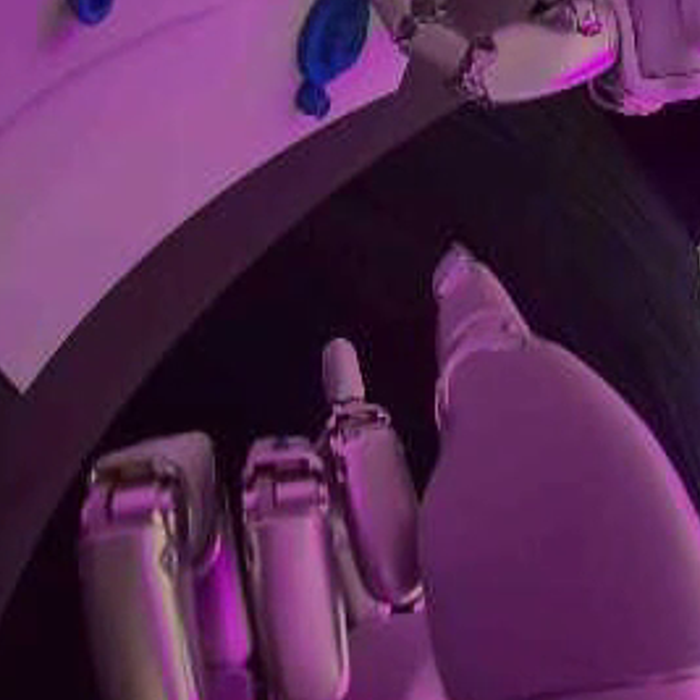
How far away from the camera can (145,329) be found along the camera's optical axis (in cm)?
25.6

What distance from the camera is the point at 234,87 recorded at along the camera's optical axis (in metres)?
0.19

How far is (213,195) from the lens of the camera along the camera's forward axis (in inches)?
9.28

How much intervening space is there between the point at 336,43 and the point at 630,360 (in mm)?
1472

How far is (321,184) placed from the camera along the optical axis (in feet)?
1.29

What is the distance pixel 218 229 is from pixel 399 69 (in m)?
0.23

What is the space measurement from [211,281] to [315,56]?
0.563 feet

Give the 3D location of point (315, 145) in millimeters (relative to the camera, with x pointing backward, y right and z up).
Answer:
(-334, -39, 160)

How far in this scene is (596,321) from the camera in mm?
1122

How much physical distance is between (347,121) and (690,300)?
2476 mm

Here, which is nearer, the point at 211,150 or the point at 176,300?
the point at 211,150

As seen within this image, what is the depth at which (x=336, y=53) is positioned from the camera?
215 mm

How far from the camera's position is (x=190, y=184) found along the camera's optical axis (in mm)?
209

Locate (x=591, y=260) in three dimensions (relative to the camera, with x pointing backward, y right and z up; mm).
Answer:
(-1237, 994, 336)

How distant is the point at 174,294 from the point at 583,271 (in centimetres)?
142.2

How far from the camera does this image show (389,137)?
18.42 inches

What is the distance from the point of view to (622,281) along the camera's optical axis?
127.9cm

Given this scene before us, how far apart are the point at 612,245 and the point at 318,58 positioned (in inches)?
67.15

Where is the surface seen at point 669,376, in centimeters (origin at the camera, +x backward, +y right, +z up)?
(-119.5, 149.4, -5.9)
